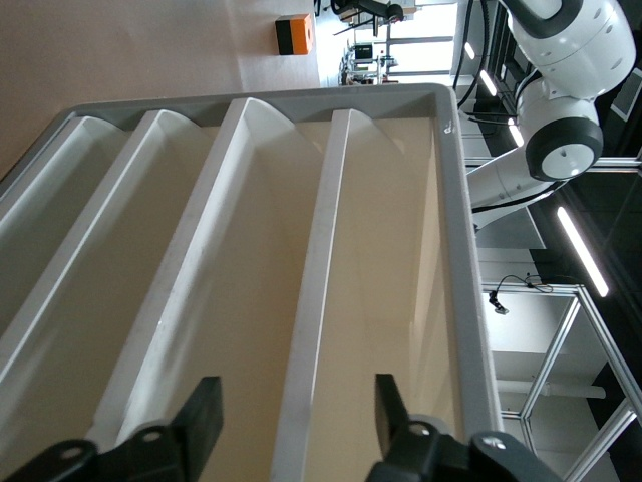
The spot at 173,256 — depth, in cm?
Somewhere near 18.2 centimetres.
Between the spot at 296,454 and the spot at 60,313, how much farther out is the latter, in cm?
Close to 5.6 centimetres.
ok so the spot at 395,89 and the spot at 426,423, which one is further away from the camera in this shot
Farther: the spot at 395,89
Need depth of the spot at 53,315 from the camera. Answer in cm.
It's roughly 19.1 centimetres from the lens.
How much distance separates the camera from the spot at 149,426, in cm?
It's 11.6 centimetres away.
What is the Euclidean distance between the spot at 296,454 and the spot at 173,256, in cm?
The distance is about 10.2 centimetres.
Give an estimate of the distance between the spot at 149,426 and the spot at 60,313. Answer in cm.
Looks like 11.4 centimetres.
